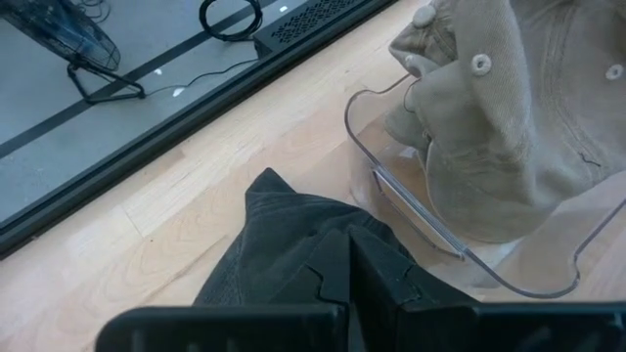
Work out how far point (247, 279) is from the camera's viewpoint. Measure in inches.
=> about 9.2 in
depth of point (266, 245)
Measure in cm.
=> about 24.0 cm
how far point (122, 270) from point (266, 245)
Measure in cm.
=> about 14.4 cm
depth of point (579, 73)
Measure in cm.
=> about 17.6 cm
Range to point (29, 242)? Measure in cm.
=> about 29.2 cm
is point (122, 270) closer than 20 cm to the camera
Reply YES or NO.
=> NO
